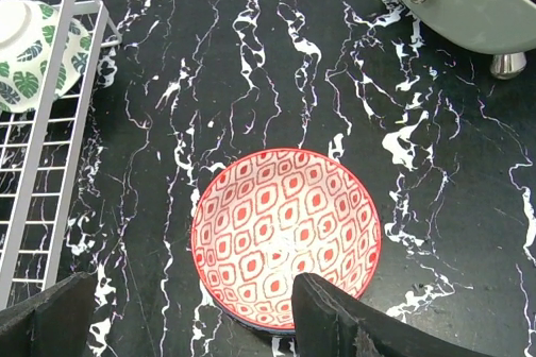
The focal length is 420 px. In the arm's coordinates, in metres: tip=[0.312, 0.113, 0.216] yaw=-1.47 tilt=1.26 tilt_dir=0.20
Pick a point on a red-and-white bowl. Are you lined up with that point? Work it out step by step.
Red-and-white bowl: at (286, 238)
Spot straight below the gripper: (251, 326)
Error right in the picture ≈ 0.021 m
Error up in the picture ≈ 0.069 m
Picture right, in the arm's axes = (cos(yaw), sin(yaw)) = (cos(-1.47), sin(-1.47)) = (0.101, -0.995)
Picture up, in the arm's axes = (-sin(yaw), cos(yaw)) = (0.995, 0.101)
Move = error right × picture right + error up × picture up = 0.021 × (0.101, -0.995) + 0.069 × (0.995, 0.101) = (0.071, -0.014) m
New position = tip + move = (0.312, 0.113) + (0.071, -0.014) = (0.383, 0.099) m
Length of the move = √(0.071² + (-0.014)²) = 0.072 m
Lined up (within 0.02 m)? 0.072 ≥ 0.02, so no
